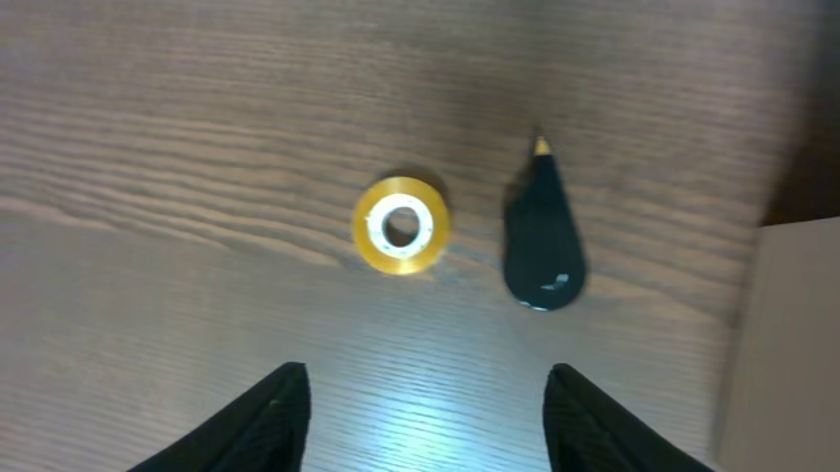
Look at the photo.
the yellow tape roll how wide
Answer in centimeters.
=> A grasp on the yellow tape roll requires a jaw opening of about 5.4 centimeters.
Work out how far the yellow tape roll is from the camera's viewpoint. Answer in centimeters.
=> The distance from the camera to the yellow tape roll is 24.2 centimeters.
